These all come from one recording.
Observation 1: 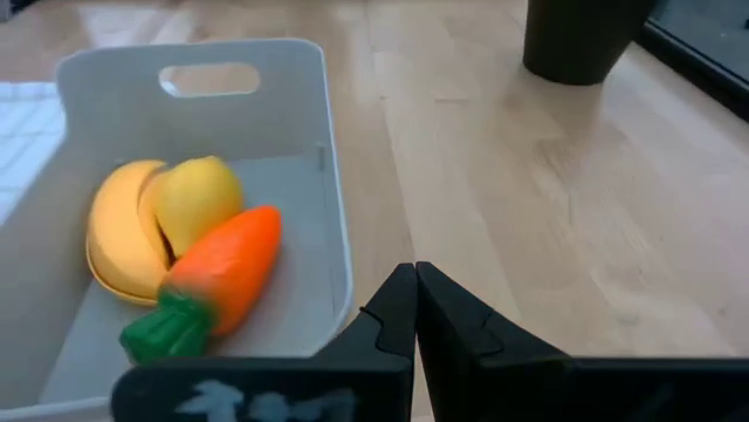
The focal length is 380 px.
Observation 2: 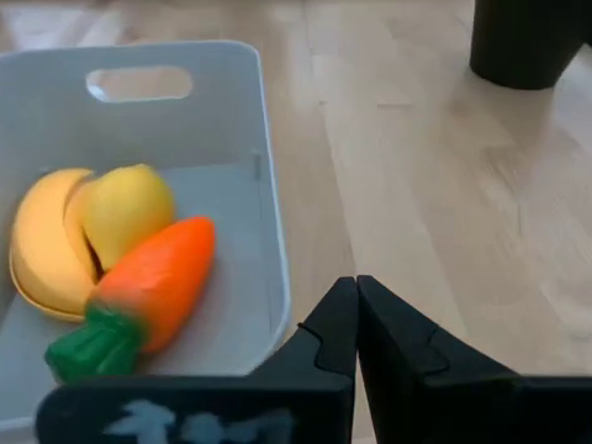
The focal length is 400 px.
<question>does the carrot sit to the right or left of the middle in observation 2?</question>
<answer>Left.</answer>
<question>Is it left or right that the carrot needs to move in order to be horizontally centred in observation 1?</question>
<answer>Right.</answer>
